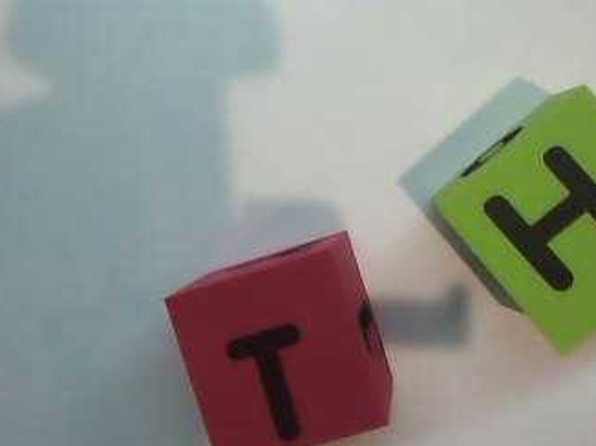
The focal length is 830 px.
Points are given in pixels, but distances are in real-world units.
The estimated distance from the point at (315, 439) to the point at (525, 189) is 0.09m.
Measured from the camera, the point at (286, 72) is 0.27m away.
Measured from the camera, the point at (525, 189) is 0.22m away.
The point at (149, 371) is at a depth of 0.29m.
Comparing how far the point at (315, 439) and the point at (346, 95) are from the camera, the farther is the point at (346, 95).
